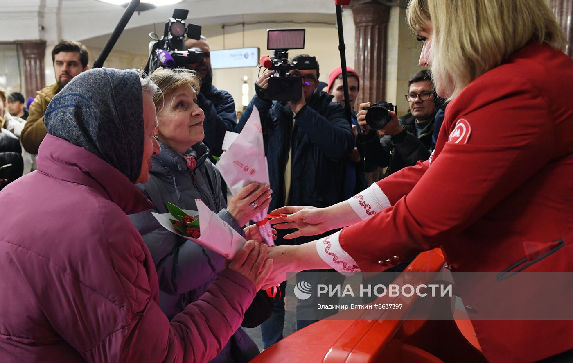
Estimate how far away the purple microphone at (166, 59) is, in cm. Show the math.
Edge pixels: (161, 49), (171, 67)
Actual size parallel to the image plane ≈ 11.3 cm
Apparent size = sqrt((171 - 161)^2 + (67 - 49)^2) = 21 px
Focal length ≈ 450 px
Distance = focal length * actual size / apparent size = 450 * 11.3 / 21 = 242.1 cm
